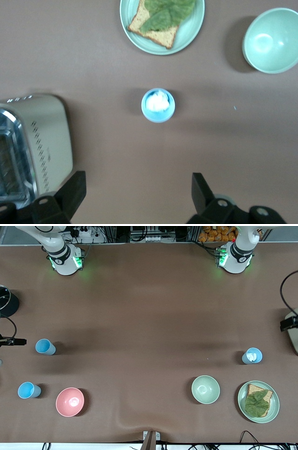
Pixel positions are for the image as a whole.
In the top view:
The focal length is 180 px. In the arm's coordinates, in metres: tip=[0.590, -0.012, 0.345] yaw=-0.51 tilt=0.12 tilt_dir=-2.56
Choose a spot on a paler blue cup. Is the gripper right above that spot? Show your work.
Paler blue cup: at (158, 105)
Where the gripper would land: (152, 116)
Error right in the picture: about 0.014 m
Error up in the picture: about 0.025 m
Picture right, in the arm's axes = (cos(yaw), sin(yaw)) = (cos(-0.51), sin(-0.51)) = (0.873, -0.488)
Picture up, in the arm's axes = (-sin(yaw), cos(yaw)) = (0.488, 0.873)
Move = error right * picture right + error up * picture up = 0.014 * (0.873, -0.488) + 0.025 * (0.488, 0.873) = (0.024, 0.015) m
New position = tip + move = (0.590, -0.012) + (0.024, 0.015) = (0.614, 0.003) m
Distance to move = sqrt(0.024^2 + 0.015^2) = 0.028 m
Lined up (within 0.02 m)? 0.028 >= 0.02, so no
